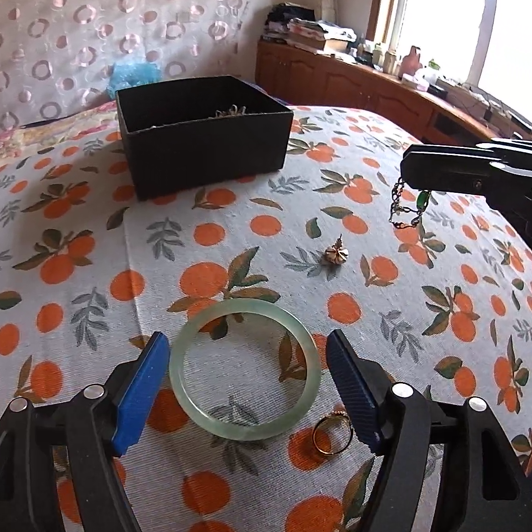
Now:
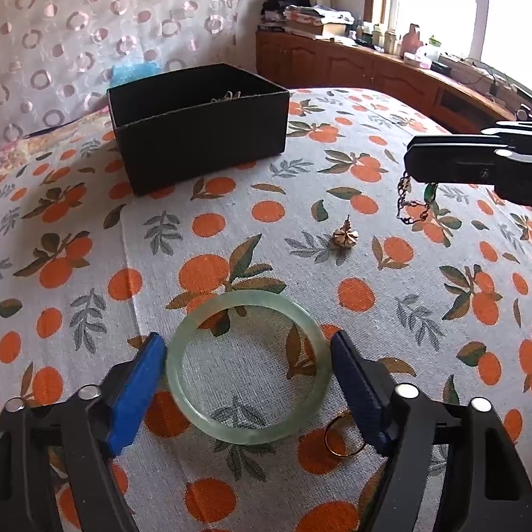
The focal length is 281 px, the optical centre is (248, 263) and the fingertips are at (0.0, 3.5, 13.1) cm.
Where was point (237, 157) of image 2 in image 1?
[238, 171]
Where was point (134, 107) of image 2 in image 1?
[142, 113]
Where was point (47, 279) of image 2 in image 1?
[48, 274]
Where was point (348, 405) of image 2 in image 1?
[336, 407]
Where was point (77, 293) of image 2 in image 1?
[79, 290]
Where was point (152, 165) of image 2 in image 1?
[158, 172]
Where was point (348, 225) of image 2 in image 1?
[339, 243]
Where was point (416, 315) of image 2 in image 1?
[398, 329]
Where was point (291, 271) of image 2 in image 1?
[286, 284]
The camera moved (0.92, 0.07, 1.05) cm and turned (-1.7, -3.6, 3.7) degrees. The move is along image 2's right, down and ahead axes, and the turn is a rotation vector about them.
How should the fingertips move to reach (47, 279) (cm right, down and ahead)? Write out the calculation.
Match in image 1: (48, 274)
Lens distortion: too large to triangulate
Depth ≈ 14.6 cm
Right of the camera ≈ -12.9 cm
Down from the camera ≈ 1.0 cm
Offset = (right, down, depth) - fingertips = (-12.9, 1.0, 14.6) - (0.0, 3.5, 13.1) = (-12.9, -2.5, 1.5) cm
Between the fingers? no
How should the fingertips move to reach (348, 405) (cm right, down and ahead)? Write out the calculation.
Match in image 1: (336, 407)
Lens distortion: large, but it has little effect on this depth
Corrected for the turn = (336, 407) rotated by (1.7, 3.6, -3.7) degrees = (363, 393)
Shift in x = 363 - 348 = 15 px
Pixels from centre = 363 - 248 = 115 px
Depth = (focal length · move right - pixels from centre · move ahead) / shift = (281 · 0.92 - 115 · 1.05) / 15 = (258.52 - 120.75) / 15 = 137.77 / 15 = 9.2 cm
Right of the camera ≈ 3.8 cm
Down from the camera ≈ 5.4 cm
Offset = (right, down, depth) - fingertips = (3.8, 5.4, 9.2) - (0.0, 3.5, 13.1) = (3.8, 1.9, -3.9) cm
Between the fingers? maybe
